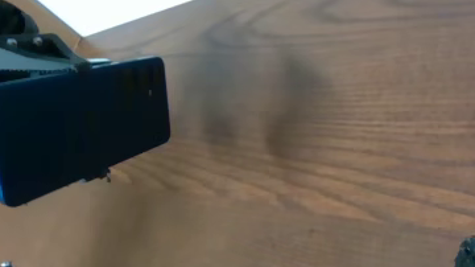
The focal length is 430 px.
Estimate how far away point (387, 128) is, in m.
0.365
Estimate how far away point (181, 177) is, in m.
0.510
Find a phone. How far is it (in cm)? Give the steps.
Position in the image: (70, 122)
Edges: (67, 72), (86, 180)
Size in pixels = √((86 − 67)² + (180 − 72)²) = 110 px
True size ≈ 7.0 cm
Distance = focal length × true size / size in pixels = 430 × 7.0 / 110 = 27.4 cm
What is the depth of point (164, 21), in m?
0.792
